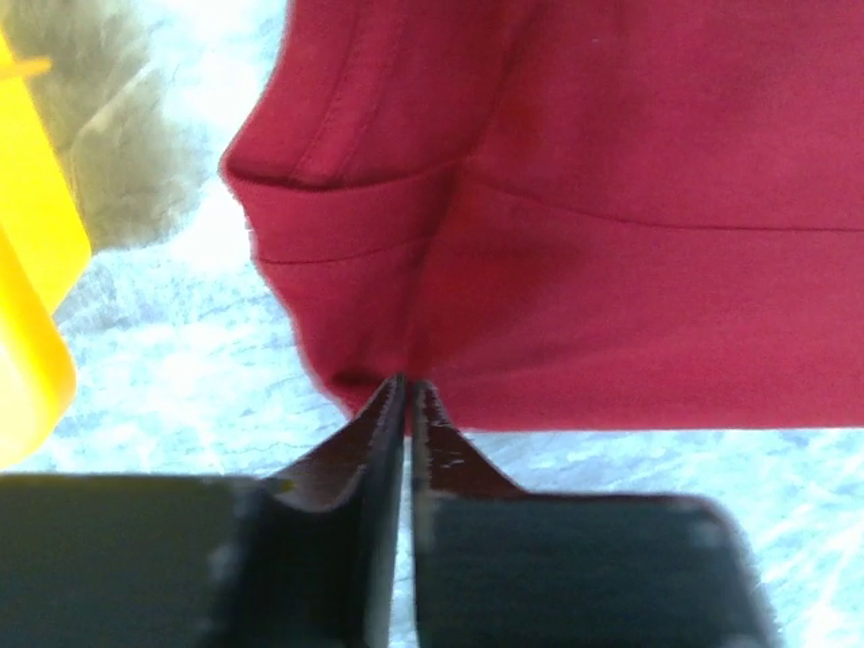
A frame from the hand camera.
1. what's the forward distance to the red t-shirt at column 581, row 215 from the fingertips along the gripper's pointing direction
Looks like 1.6 inches.
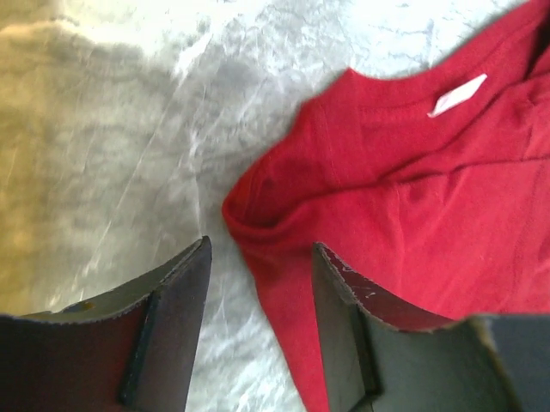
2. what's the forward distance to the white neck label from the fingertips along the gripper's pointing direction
Looks like 3.8 inches.
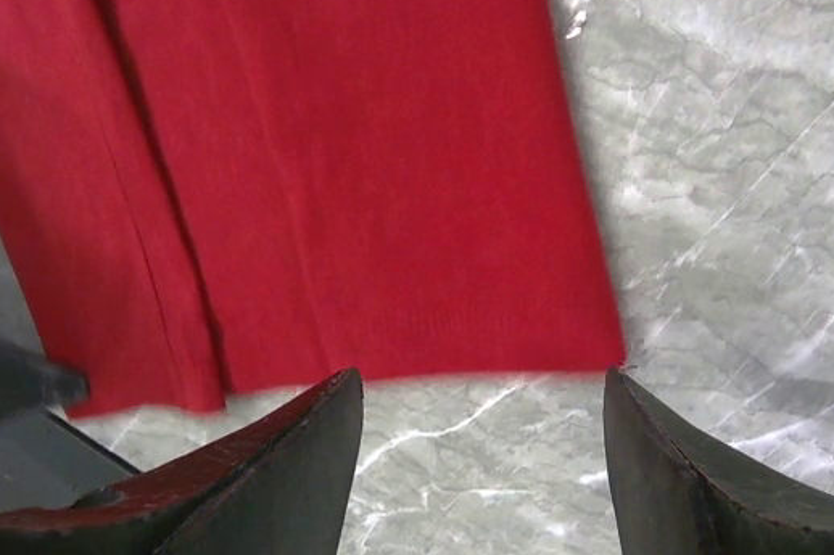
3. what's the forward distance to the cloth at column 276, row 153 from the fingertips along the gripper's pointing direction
Looks like 4.2 inches.
